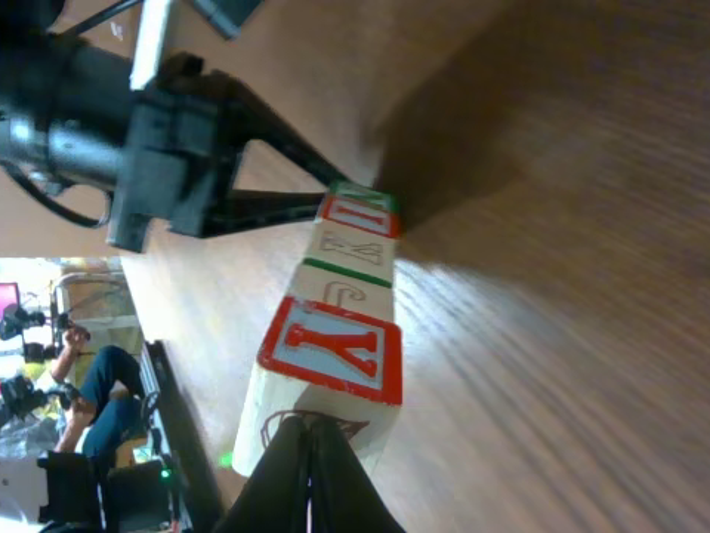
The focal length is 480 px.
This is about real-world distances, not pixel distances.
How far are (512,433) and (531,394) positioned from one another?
0.018m

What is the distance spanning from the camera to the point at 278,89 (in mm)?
319

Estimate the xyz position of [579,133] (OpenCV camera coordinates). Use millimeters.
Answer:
(70, -42, 158)

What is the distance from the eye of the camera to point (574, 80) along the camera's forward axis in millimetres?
158

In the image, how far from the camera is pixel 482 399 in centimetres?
19.2

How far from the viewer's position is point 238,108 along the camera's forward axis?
0.190m

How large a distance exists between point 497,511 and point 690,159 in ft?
0.449

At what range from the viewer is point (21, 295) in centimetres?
214.4

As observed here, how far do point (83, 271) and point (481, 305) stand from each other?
245.4cm

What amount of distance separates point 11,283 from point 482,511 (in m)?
2.556

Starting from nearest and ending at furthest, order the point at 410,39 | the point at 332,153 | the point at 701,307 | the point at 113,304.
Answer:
the point at 701,307
the point at 410,39
the point at 332,153
the point at 113,304

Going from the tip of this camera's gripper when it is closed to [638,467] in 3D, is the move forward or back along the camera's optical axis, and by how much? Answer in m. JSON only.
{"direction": "forward", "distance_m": 0.053}

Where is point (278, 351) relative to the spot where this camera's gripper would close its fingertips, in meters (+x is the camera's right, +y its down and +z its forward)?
(-0.006, -0.017, 0.003)

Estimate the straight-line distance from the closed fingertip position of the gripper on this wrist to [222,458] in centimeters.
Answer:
38.5

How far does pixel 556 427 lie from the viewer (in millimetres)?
167

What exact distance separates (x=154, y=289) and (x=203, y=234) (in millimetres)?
466

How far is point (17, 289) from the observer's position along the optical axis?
6.987ft

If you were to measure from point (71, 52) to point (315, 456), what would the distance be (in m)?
0.184

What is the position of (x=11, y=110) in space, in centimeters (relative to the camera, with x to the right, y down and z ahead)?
(-12.9, -5.9, 16.7)

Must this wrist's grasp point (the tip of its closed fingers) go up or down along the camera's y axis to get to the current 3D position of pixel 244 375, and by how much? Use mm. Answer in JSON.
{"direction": "down", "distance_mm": 54}

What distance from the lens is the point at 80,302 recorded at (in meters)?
2.204

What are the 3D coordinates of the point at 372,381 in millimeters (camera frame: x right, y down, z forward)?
(3, 23, 97)

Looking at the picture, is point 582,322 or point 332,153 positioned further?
point 332,153

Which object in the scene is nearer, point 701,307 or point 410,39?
point 701,307

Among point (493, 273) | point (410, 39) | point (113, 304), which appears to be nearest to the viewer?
point (493, 273)

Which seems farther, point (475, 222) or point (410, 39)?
point (410, 39)

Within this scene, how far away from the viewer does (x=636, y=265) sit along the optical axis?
0.478ft
